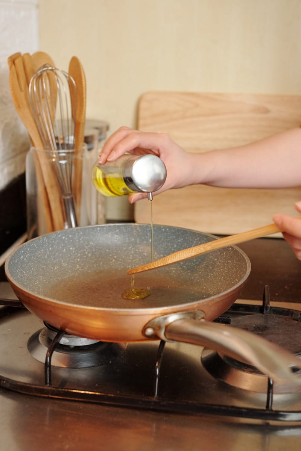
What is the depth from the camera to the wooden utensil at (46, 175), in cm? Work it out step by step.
Opposite edges: (36, 52), (49, 232)
Real size across the view ~ 28.0 cm
Size in the image = sqrt((49 - 36)**2 + (232 - 52)**2) = 180 px
Focal length ~ 490 px
Distance from the camera = focal length * real size / size in the image = 490 * 28.0 / 180 = 76.2 cm
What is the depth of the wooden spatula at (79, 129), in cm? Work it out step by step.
Opposite edges: (73, 56), (79, 222)
Real size across the view ~ 26.2 cm
Size in the image = sqrt((79 - 73)**2 + (222 - 56)**2) = 166 px
Distance from the camera = focal length * real size / size in the image = 490 * 26.2 / 166 = 77.3 cm
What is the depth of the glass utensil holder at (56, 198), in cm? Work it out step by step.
Opposite edges: (31, 147), (30, 239)
Real size across the view ~ 14.6 cm
Size in the image = sqrt((31 - 30)**2 + (239 - 147)**2) = 92 px
Distance from the camera = focal length * real size / size in the image = 490 * 14.6 / 92 = 77.8 cm
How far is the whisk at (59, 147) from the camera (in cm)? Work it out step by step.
Opposite edges: (64, 71), (65, 228)
Real size across the view ~ 24.9 cm
Size in the image = sqrt((65 - 64)**2 + (228 - 71)**2) = 157 px
Distance from the camera = focal length * real size / size in the image = 490 * 24.9 / 157 = 77.7 cm
